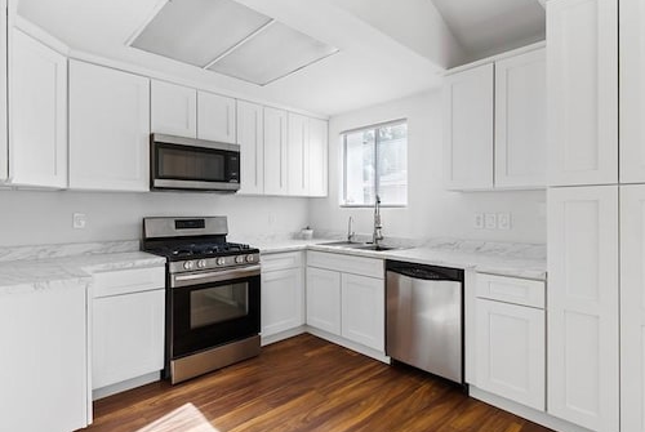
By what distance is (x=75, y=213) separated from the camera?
270 cm

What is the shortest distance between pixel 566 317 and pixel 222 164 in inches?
106

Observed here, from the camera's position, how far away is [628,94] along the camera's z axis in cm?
181

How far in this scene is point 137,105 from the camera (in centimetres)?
270

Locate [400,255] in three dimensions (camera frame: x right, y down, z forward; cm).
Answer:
(59, 30, 277)

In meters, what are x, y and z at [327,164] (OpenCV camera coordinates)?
(0.04, -0.62, 4.26)

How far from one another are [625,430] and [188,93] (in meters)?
3.53

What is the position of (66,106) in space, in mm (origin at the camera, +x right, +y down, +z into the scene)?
(-1747, -748, 2357)

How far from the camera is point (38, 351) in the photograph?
5.58 feet

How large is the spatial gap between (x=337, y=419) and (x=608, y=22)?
259cm

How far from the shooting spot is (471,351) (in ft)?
7.90

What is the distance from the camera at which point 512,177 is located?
252 centimetres

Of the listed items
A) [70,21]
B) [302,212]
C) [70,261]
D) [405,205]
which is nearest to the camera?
[70,21]

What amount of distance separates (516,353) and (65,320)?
251cm

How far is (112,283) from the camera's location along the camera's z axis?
2.35 m

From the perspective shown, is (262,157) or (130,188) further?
(262,157)

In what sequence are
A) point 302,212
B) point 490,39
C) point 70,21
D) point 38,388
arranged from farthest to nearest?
1. point 302,212
2. point 490,39
3. point 70,21
4. point 38,388

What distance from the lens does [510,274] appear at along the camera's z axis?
2.20 meters

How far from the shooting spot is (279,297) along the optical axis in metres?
3.36

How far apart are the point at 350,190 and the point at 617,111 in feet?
8.40

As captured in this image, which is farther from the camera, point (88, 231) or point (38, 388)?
point (88, 231)

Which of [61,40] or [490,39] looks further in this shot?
[490,39]

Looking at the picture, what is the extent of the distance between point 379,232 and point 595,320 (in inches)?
78.6
